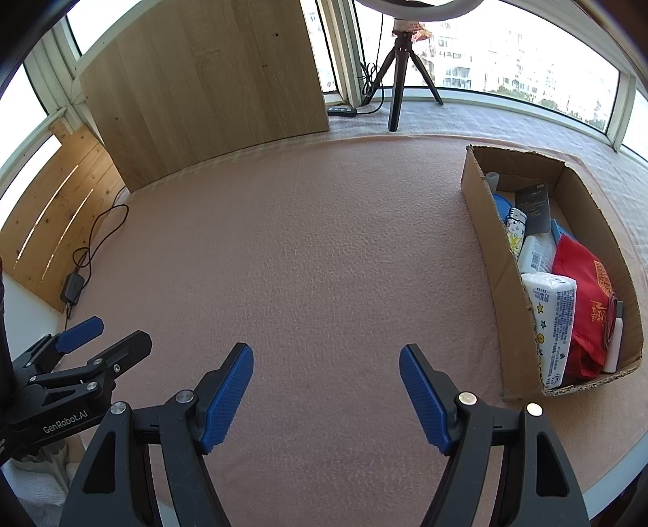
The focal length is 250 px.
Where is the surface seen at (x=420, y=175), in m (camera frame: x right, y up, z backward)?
(0.124, 0.139, -0.289)

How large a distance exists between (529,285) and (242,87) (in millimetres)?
487

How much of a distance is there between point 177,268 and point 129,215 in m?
0.307

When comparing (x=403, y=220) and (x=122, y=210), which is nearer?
(x=403, y=220)

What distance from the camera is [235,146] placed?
420 millimetres

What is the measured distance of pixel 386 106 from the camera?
41.5 cm

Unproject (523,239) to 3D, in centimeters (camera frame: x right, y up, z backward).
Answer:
(20.4, 4.3, -19.5)

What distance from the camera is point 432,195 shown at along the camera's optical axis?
268 mm

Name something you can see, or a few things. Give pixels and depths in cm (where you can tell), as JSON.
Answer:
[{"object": "cardboard box", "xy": [488, 239], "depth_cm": 19.5}, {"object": "white tissue pack", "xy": [553, 320]}, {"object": "red bag", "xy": [587, 300]}, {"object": "black card", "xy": [533, 207], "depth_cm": 20.0}]

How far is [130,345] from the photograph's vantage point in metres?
0.121

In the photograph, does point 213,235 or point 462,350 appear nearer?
point 462,350

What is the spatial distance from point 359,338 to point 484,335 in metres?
0.113

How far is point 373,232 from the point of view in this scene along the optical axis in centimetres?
25.8

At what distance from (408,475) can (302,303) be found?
0.179 metres

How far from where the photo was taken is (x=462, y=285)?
20.9 centimetres

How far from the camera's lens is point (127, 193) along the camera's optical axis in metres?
0.501

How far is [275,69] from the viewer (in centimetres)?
29.9

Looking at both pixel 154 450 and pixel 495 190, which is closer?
pixel 154 450
